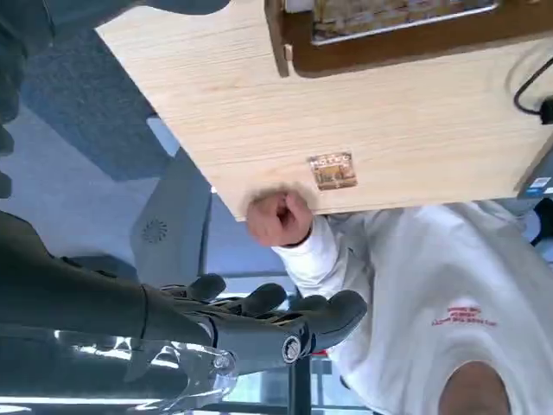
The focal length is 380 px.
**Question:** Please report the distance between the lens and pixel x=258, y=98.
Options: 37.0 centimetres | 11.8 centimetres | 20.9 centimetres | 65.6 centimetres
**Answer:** 37.0 centimetres

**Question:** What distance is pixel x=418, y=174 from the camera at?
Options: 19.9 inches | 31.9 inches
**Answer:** 19.9 inches

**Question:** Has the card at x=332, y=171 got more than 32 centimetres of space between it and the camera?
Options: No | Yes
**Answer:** Yes

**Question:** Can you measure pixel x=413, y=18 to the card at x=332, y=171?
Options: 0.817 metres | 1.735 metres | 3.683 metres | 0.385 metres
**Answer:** 0.385 metres

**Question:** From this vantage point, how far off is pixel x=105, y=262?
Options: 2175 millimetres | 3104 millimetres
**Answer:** 3104 millimetres

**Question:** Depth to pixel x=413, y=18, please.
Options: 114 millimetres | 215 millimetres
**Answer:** 114 millimetres

